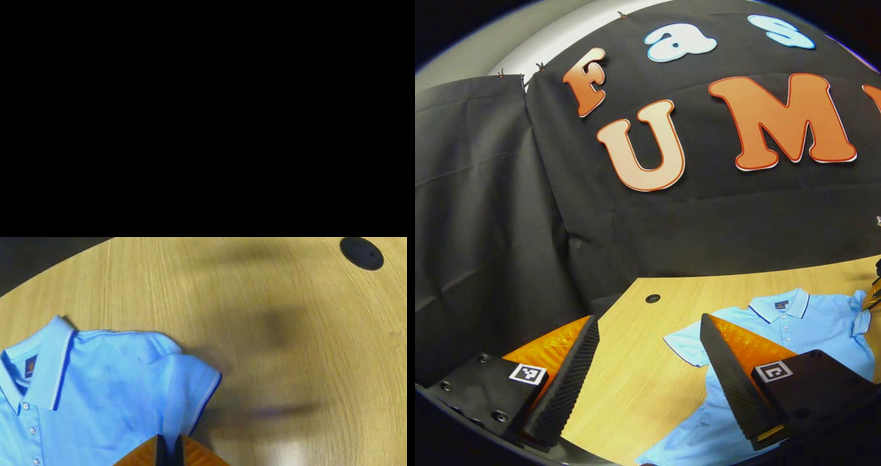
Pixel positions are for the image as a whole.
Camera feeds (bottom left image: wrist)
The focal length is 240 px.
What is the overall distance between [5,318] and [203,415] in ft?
1.29

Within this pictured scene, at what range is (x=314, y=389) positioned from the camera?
0.17 m

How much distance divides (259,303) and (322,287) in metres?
0.07

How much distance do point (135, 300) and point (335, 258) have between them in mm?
227

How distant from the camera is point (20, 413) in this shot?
0.21m

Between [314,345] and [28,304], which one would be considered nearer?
[314,345]

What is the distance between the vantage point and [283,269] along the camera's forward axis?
0.687 feet

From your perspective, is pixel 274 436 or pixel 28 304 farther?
pixel 28 304

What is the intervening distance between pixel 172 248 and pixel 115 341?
0.475ft

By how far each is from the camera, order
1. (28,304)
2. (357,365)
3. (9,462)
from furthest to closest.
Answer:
(28,304), (9,462), (357,365)

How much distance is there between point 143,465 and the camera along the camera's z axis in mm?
99

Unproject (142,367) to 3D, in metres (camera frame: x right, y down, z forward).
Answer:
(-0.053, 0.016, 0.198)

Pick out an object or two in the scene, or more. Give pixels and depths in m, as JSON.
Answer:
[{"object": "table", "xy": [351, 398], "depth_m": 0.157}]

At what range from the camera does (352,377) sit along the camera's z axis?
0.16 meters

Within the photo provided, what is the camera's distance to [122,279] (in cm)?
25.3

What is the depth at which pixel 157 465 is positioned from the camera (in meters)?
0.10

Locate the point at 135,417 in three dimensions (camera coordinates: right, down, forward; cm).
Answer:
(-5.7, 6.6, 18.9)

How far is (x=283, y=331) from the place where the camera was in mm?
191
